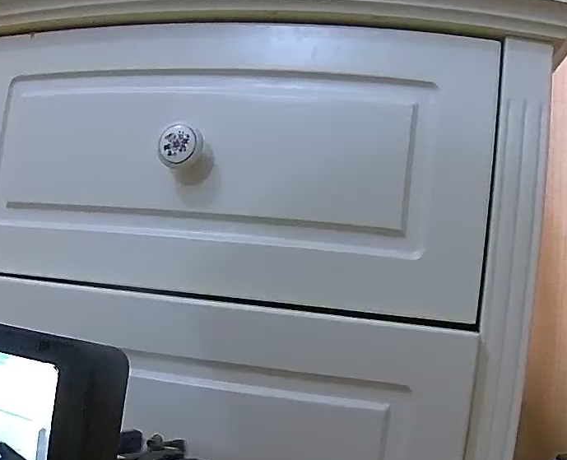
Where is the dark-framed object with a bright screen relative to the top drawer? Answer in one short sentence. It is below the top drawer, in front of the lower one.
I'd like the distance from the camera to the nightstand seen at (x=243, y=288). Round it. 0.40 metres
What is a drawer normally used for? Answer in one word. Storage
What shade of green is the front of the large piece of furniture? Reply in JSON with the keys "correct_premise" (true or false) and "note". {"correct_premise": false, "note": "The furniture front is not green; it is white or cream."}
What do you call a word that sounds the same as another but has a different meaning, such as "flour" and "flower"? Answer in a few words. A homophone
